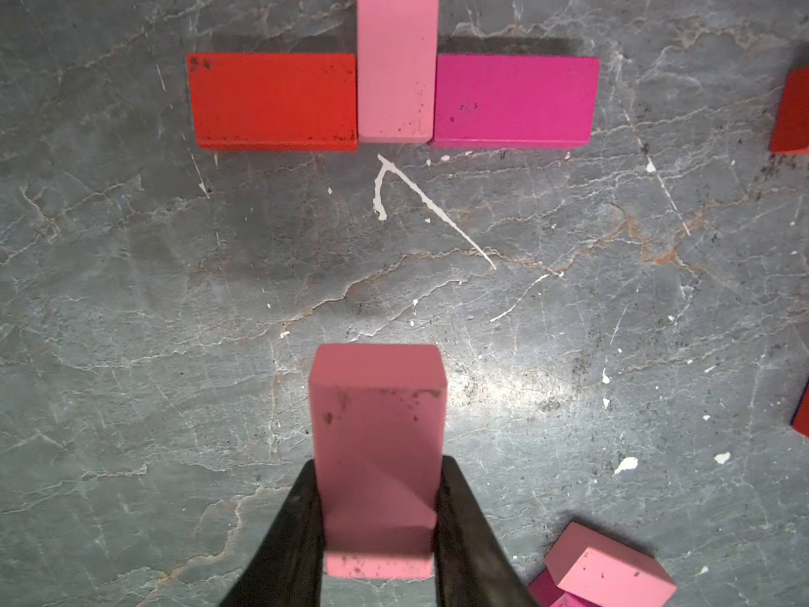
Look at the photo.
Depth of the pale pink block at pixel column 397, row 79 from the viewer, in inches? The camera is 4.9 in from the pale pink block at pixel column 397, row 79.
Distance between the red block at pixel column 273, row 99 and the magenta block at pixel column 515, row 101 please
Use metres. I'd say 0.090 m.
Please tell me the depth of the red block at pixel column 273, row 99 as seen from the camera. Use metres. Somewhere near 0.124 m.
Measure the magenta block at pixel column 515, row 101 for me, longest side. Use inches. close to 2.3 in
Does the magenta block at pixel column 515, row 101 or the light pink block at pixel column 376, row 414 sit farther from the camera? The magenta block, by depth.
